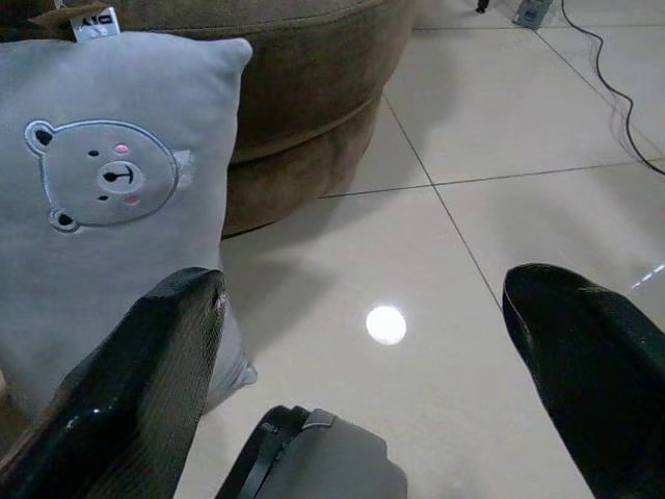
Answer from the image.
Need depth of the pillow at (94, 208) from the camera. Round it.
11 inches
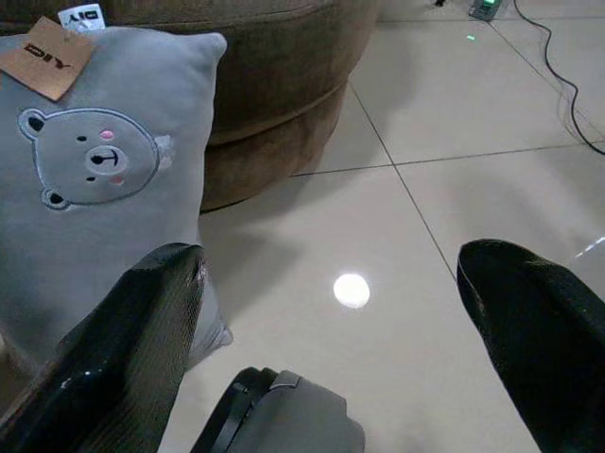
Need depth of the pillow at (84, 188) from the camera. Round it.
11 inches
